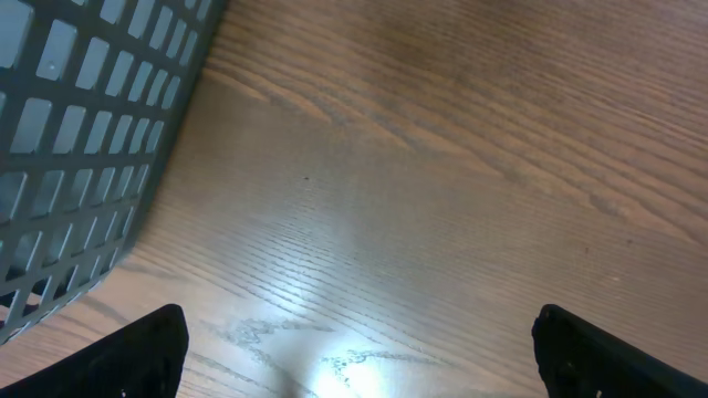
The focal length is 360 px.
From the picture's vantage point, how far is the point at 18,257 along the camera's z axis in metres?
0.186

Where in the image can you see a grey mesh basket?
(77,145)

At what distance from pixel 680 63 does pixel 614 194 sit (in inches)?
4.84

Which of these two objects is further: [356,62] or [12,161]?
[356,62]

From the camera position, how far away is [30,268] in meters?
0.197

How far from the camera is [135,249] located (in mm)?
339

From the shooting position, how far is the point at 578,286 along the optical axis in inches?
12.84

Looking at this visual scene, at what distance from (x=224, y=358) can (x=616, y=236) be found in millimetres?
383

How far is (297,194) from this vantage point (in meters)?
0.329

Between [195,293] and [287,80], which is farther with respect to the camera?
[195,293]

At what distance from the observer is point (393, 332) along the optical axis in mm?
337

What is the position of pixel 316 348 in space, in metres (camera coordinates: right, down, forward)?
(-0.038, 0.142, 0.341)

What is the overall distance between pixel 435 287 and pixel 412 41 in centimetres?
22.2

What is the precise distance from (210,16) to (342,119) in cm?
13.5

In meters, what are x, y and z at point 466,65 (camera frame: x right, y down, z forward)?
(0.096, -0.117, 0.313)

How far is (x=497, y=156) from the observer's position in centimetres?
31.9

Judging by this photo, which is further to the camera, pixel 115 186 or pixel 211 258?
pixel 211 258

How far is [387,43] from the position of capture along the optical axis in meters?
0.314
